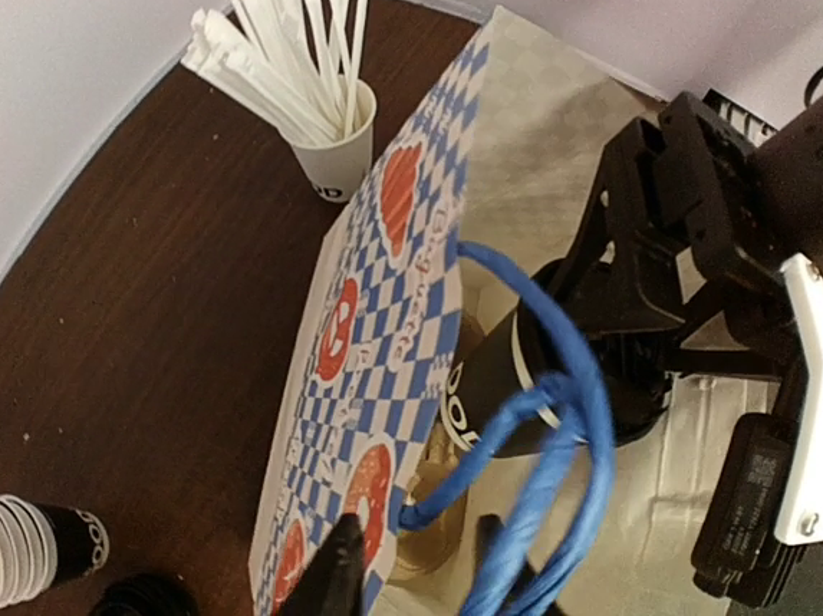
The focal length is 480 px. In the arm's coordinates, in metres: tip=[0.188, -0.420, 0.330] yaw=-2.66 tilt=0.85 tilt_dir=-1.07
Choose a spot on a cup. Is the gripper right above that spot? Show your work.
Cup: at (336, 167)
Where the gripper would land: (423, 502)
Offset right in the image ≈ -0.080 m
Offset up in the image ≈ 0.277 m
Image right, in the arm's axes = (cos(yaw), sin(yaw)) = (cos(-2.66), sin(-2.66)) = (-0.886, -0.463)
Image up, in the arm's axes = (-sin(yaw), cos(yaw)) = (0.463, -0.886)
Move = offset right * image right + offset up * image up = -0.080 * (-0.886, -0.463) + 0.277 * (0.463, -0.886) = (0.199, -0.208) m
New position = tip + move = (0.188, -0.420) + (0.199, -0.208) = (0.387, -0.628) m
Length of the move = sqrt(0.199^2 + (-0.208)^2) = 0.288 m
Lined up (within 0.02 m)? 0.288 >= 0.02, so no
